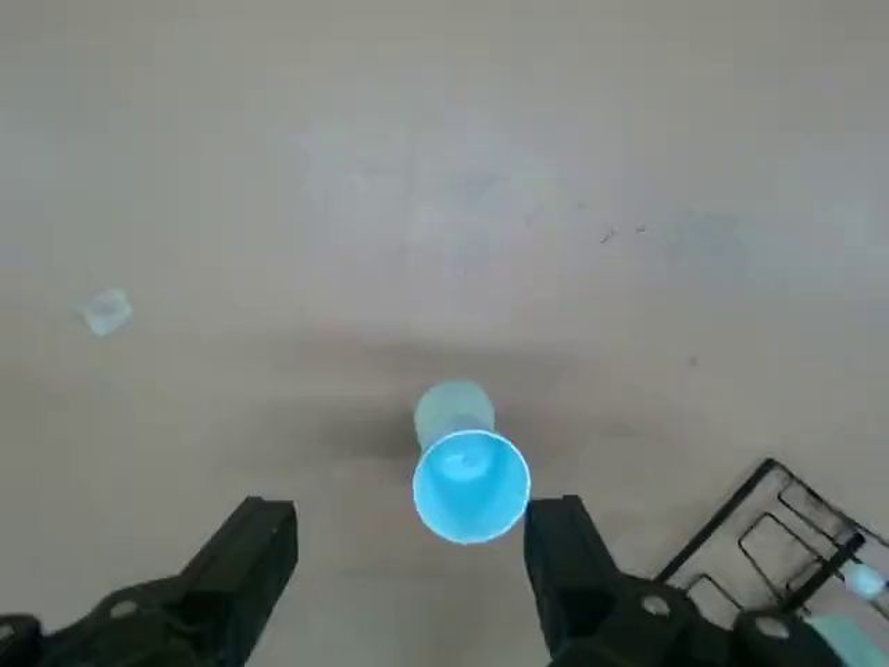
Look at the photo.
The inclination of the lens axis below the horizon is 82°.
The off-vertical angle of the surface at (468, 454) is 70°.
